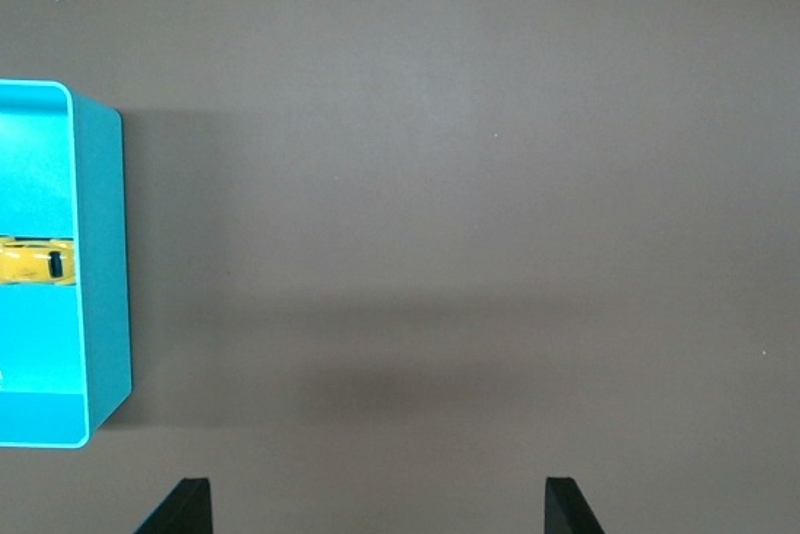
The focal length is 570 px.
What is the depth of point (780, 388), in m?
0.616
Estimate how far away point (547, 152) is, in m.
0.572
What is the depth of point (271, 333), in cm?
59.9
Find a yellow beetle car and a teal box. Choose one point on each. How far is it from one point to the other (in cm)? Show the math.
Yellow beetle car: pixel (10, 258), depth ≈ 55.7 cm
Teal box: pixel (37, 343), depth ≈ 59.7 cm
Offset in the image plane ≈ 8.9 cm
Depth offset = 59.7 − 55.7 = 4.0 cm
Straight-line distance = √(offset in the image plane² + depth offset²) = √(8.9² + 4.0²) = 9.8 cm
